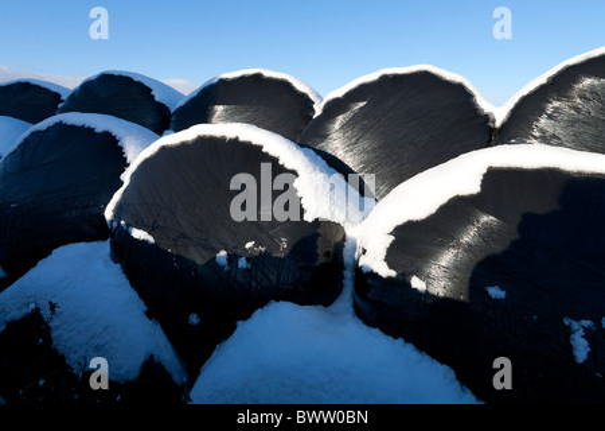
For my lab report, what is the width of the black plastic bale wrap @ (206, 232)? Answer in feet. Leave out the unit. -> 3.9
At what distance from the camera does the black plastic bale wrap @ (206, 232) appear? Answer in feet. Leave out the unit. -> 7.6
